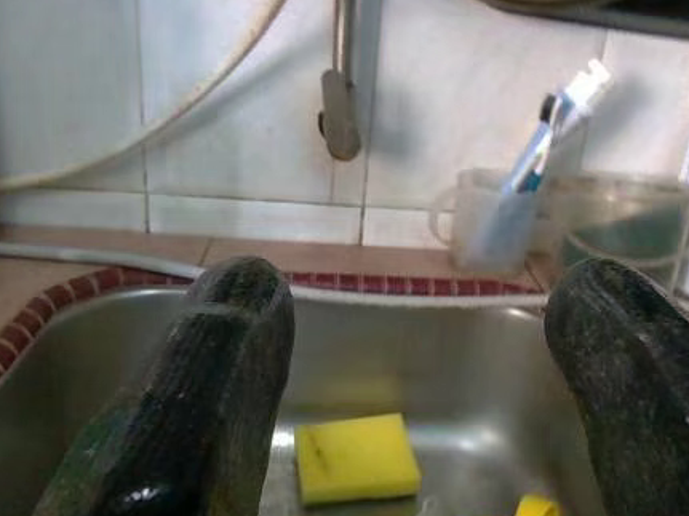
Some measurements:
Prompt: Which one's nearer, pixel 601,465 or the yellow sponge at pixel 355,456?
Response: Pixel 601,465

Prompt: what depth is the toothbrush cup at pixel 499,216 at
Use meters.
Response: 0.505 m

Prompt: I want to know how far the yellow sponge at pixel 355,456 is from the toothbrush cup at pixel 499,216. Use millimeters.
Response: 223 mm

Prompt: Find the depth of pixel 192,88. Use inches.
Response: 20.4 in

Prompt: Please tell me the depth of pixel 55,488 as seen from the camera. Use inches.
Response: 2.4 in

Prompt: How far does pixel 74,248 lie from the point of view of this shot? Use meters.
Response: 0.502 m

